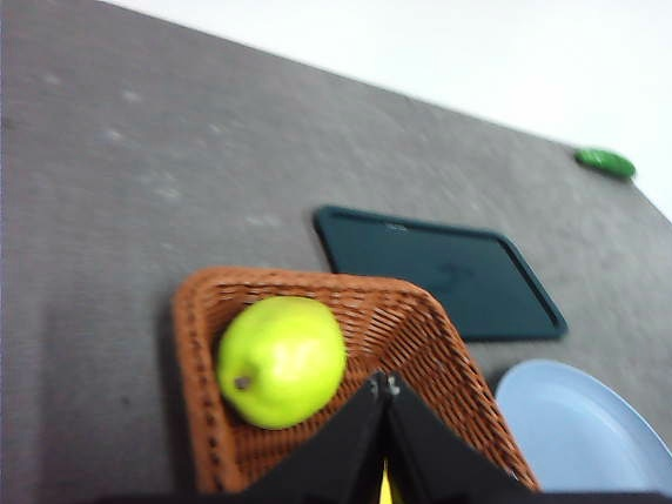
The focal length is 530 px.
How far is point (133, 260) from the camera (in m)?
0.375
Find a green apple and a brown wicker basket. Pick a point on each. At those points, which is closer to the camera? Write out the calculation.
Green apple: at (283, 353), depth: about 27.9 cm
Brown wicker basket: at (395, 326), depth: about 40.4 cm
Depths: 27.9 < 40.4
Closer: green apple
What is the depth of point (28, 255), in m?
0.339
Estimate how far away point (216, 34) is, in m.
0.665
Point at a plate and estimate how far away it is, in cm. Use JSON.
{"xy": [583, 439], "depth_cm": 47.1}
